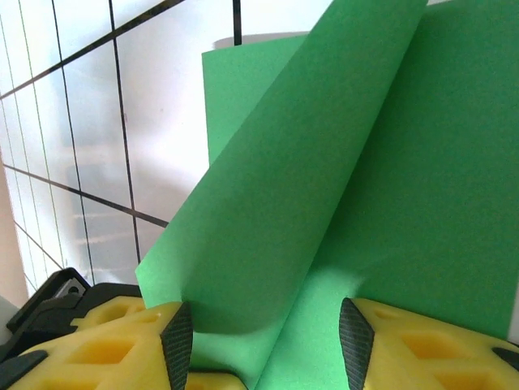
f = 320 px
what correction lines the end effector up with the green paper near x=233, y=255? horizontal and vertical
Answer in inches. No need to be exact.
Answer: 0 in to the left, 1 in up
